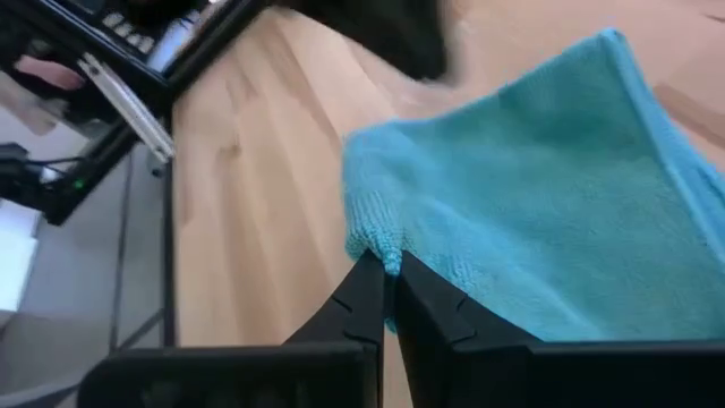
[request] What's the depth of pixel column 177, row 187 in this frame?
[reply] 39.1 centimetres.
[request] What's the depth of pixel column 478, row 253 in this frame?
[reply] 15.6 centimetres.
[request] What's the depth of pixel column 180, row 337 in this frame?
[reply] 27.7 centimetres.
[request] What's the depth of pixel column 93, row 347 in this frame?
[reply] 203.7 centimetres.
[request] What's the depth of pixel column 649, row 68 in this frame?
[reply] 16.6 centimetres.
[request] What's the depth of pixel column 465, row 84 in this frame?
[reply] 22.3 centimetres.
